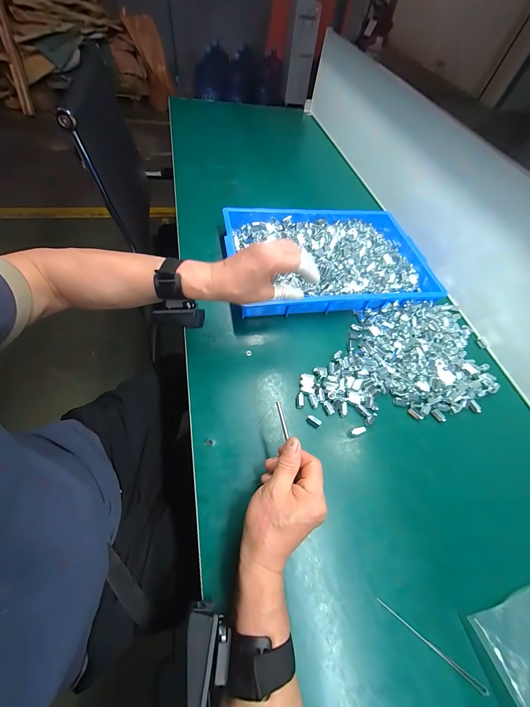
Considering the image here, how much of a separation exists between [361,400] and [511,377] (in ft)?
1.05

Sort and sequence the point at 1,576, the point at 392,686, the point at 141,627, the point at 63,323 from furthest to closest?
the point at 63,323, the point at 141,627, the point at 392,686, the point at 1,576

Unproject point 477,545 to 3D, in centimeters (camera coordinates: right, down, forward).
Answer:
(27.3, 24.7, 33.4)

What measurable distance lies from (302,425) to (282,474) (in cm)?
11.6

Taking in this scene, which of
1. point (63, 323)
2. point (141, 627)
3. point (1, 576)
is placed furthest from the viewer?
point (63, 323)

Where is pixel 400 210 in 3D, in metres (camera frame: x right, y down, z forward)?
(0.394, -0.414, 0.755)

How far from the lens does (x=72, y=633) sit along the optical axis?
0.800ft

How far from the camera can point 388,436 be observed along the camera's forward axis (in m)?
0.40

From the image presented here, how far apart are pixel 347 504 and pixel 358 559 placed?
58mm

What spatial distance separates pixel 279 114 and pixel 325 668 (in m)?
1.47

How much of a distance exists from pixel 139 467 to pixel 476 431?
589 mm

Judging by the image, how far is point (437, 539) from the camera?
13.09 inches

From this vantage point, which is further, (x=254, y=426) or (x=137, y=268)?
(x=254, y=426)

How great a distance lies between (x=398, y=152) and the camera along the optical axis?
2.315 feet

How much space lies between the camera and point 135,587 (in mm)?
356

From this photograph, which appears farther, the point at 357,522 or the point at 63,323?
the point at 63,323

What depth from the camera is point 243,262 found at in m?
0.33

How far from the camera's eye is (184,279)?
1.102 ft

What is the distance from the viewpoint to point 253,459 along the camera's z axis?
35.9 cm

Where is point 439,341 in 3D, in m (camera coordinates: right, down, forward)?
(0.325, -0.022, 0.487)

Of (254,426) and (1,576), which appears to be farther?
(254,426)

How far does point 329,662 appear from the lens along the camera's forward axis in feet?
0.87

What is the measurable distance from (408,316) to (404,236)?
235mm
